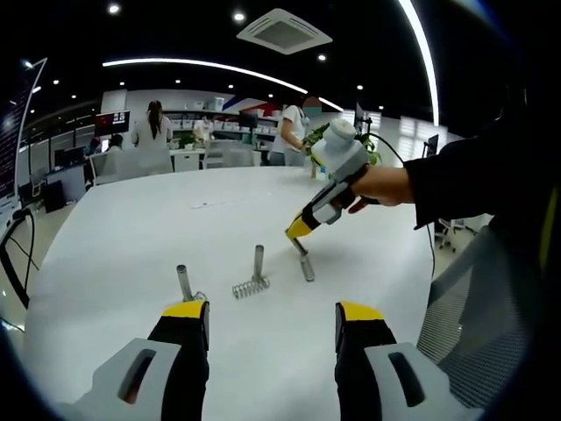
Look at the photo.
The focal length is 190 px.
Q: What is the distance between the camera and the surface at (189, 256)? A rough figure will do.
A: Roughly 29 centimetres from the viewpoint.
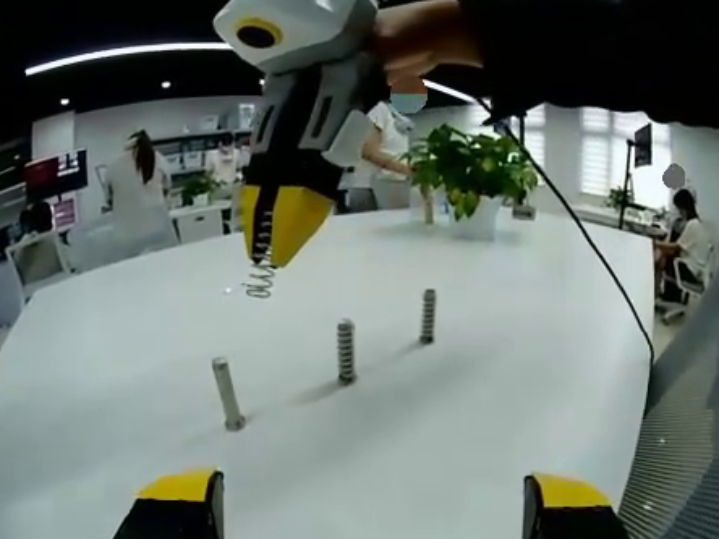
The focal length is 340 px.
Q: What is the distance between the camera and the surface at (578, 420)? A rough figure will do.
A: Roughly 22 centimetres from the viewpoint.
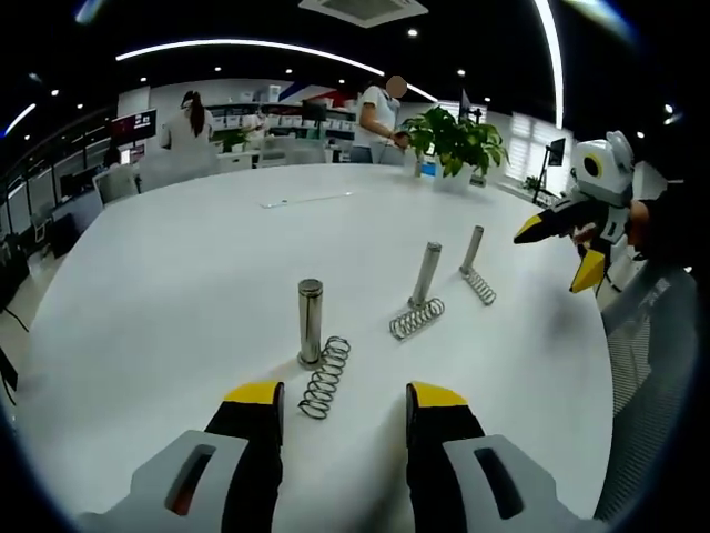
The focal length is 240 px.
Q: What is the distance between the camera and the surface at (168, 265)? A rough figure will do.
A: Roughly 21 centimetres from the viewpoint.
